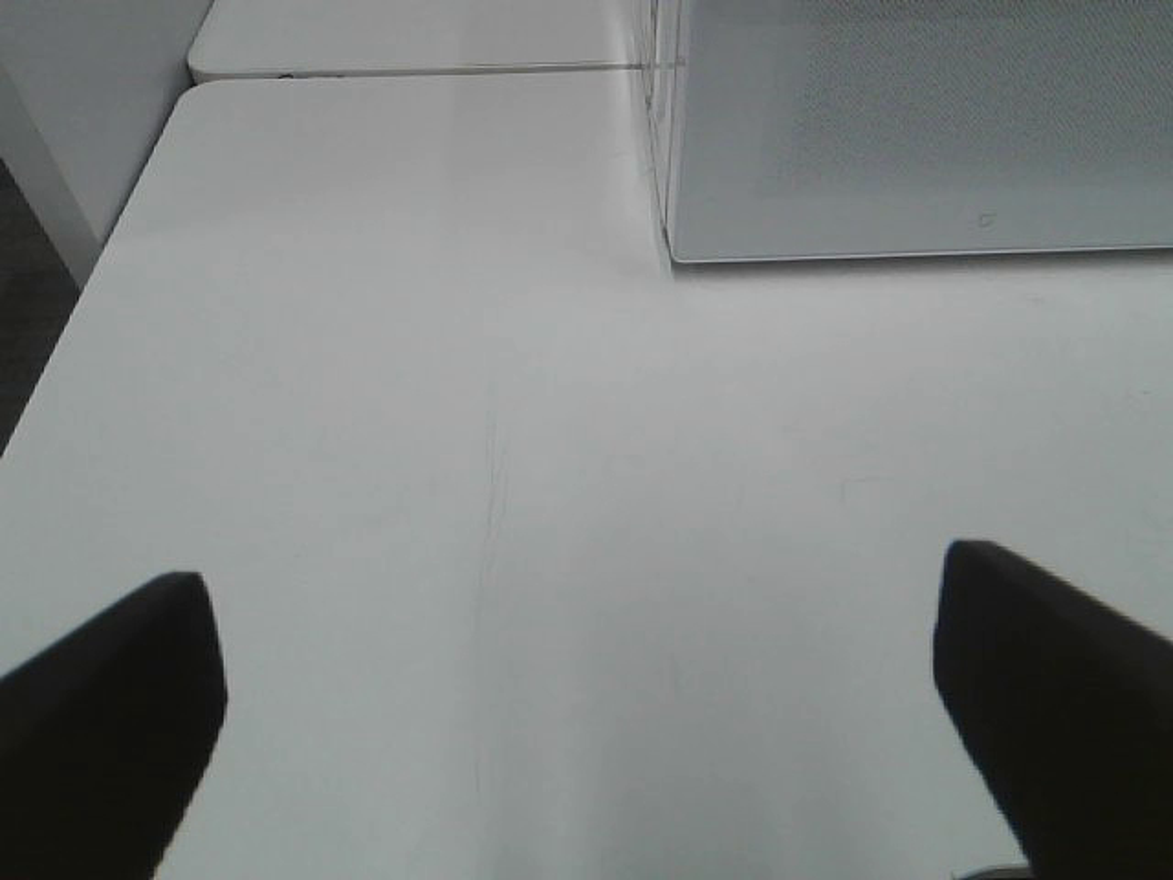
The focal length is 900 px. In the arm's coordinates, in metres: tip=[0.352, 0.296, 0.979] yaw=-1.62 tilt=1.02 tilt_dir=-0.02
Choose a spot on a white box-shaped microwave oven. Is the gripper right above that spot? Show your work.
White box-shaped microwave oven: pixel (825, 127)
Spot straight below the gripper: below the image
Gap right in the image ≈ 0.118 m
Gap up in the image ≈ 0.338 m
Image right, in the arm's axes = (cos(yaw), sin(yaw)) = (cos(-1.62), sin(-1.62)) = (-0.049, -0.999)
Image up, in the arm's axes = (-sin(yaw), cos(yaw)) = (0.999, -0.049)
Move = gap right · image right + gap up · image up = 0.118 · (-0.049, -0.999) + 0.338 · (0.999, -0.049) = (0.332, -0.134) m
Target = tip + move = (0.352, 0.296) + (0.332, -0.134) = (0.684, 0.162) m
Length of the move = √(0.332² + (-0.134)²) = 0.358 m
Lined up (within 0.02 m)? 0.358 ≥ 0.02, so no
